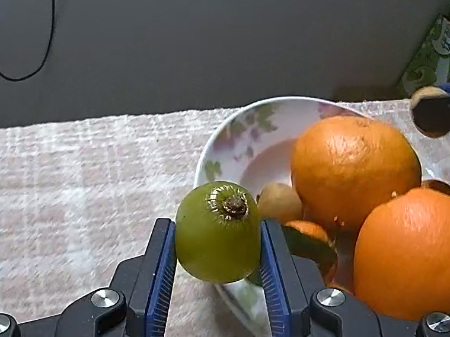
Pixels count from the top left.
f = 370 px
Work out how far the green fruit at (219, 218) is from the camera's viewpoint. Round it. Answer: 11 centimeters
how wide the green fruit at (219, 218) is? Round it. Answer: 3 centimeters
